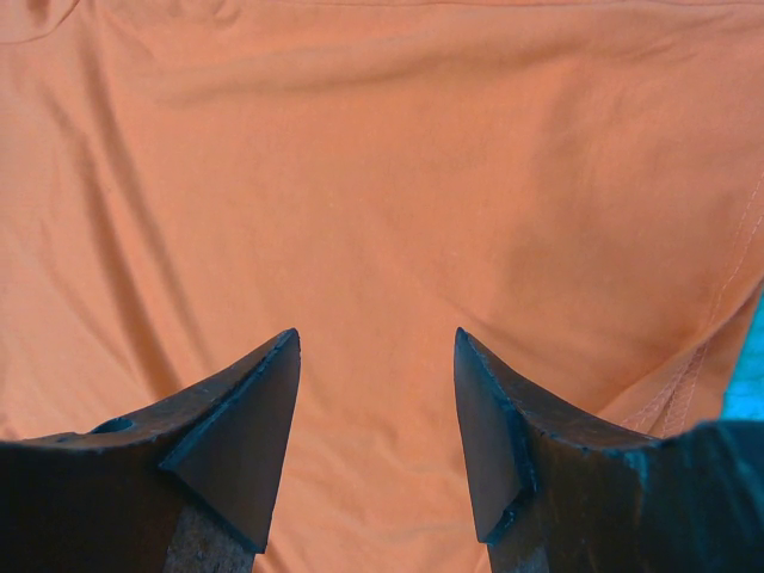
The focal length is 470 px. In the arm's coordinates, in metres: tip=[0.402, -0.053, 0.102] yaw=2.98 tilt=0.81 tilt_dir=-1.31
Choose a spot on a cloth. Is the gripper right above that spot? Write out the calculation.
Cloth: pixel (375, 176)
Spot straight below the gripper: (456, 296)
Offset right in the image ≈ -0.043 m
Offset up in the image ≈ 0.059 m
Image right, in the arm's axes = (cos(yaw), sin(yaw)) = (cos(2.98), sin(2.98)) = (-0.987, 0.161)
Image up, in the arm's axes = (-sin(yaw), cos(yaw)) = (-0.161, -0.987)
Move = offset right · image right + offset up · image up = -0.043 · (-0.987, 0.161) + 0.059 · (-0.161, -0.987) = (0.033, -0.065) m
Target = tip + move = (0.402, -0.053) + (0.033, -0.065) = (0.435, -0.118) m
Length of the move = √(0.033² + (-0.065)²) = 0.073 m
Lined up (within 0.02 m)? 0.073 ≥ 0.02, so no
